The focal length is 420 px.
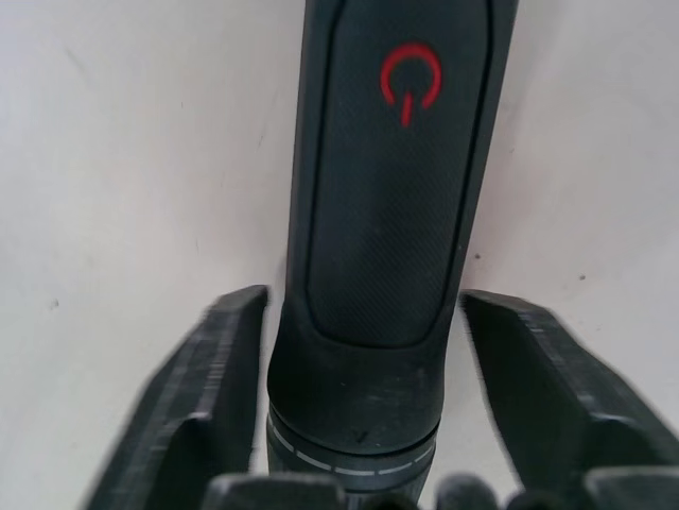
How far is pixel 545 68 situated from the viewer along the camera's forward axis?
3.08 inches

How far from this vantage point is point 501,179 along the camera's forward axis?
0.087 metres

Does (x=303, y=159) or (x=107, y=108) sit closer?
(x=303, y=159)

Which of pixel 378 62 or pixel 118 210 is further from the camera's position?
pixel 118 210

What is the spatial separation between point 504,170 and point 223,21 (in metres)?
0.065

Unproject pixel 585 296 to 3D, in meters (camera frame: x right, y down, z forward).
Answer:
(0.055, 0.010, 0.093)

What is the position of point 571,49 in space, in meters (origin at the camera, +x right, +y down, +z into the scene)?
(0.043, -0.038, 0.076)

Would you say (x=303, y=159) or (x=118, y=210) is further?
(x=118, y=210)

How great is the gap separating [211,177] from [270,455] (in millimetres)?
64

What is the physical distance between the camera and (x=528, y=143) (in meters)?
0.083

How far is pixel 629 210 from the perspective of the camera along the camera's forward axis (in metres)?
0.085

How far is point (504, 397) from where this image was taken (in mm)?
80

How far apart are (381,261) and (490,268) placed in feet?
0.115

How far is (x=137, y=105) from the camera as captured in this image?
0.090 m

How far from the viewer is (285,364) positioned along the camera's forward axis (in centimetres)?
8.4

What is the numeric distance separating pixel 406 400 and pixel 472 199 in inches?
1.63

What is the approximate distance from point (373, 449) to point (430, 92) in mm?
67

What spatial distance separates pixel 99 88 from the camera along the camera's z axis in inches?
3.57

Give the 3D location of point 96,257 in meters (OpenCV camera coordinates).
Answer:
(-0.063, 0.001, 0.105)

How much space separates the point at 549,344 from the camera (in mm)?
69

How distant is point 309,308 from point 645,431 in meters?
0.055
